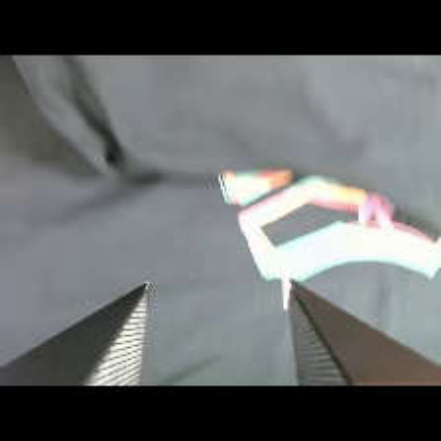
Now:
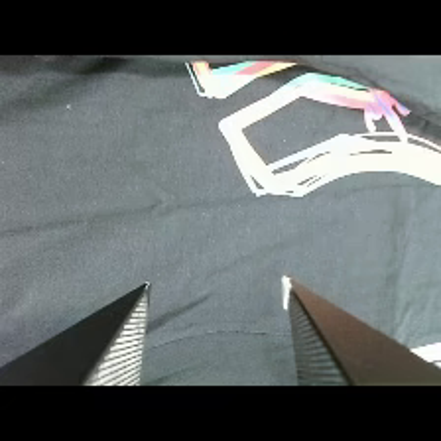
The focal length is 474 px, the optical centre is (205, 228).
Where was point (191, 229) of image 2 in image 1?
[210, 305]
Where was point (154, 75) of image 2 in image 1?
[190, 185]
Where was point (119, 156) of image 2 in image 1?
[157, 247]
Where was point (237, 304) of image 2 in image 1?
[243, 368]
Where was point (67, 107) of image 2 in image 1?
[120, 209]
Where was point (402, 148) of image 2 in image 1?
[388, 241]
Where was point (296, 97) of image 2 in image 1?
[304, 202]
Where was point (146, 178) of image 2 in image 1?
[177, 264]
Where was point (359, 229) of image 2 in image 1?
[348, 307]
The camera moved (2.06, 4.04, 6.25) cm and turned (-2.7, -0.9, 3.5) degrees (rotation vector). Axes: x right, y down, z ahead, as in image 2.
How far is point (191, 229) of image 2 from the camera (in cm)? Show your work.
In image 1: (210, 305)
Lens distortion: small
Without the rotation = (210, 305) rotated by (2.7, 0.9, -3.5) degrees = (221, 282)
Shift in y = 282 − 229 = 53 px
Pixels from centre = 282 − 228 = 54 px
Depth = (focal length × move down − pixels from centre × move ahead) / shift = (474 × 4.04 − 54 × 6.25) / 53 = (1914.96 − 337.5) / 53 = 1577.46 / 53 = 29.8 cm
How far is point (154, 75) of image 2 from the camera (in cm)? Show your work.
In image 1: (190, 185)
Lens distortion: small
Without the rotation = (190, 185) rotated by (2.7, 0.9, -3.5) degrees = (194, 163)
Shift in y = 163 − 75 = 88 px
Pixels from centre = 163 − 228 = -65 px
Depth = (focal length × move down − pixels from centre × move ahead) / shift = (474 × 4.04 − (-65) × 6.25) / 88 = (1914.96 − (-406.25)) / 88 = 2321.21 / 88 = 26.4 cm
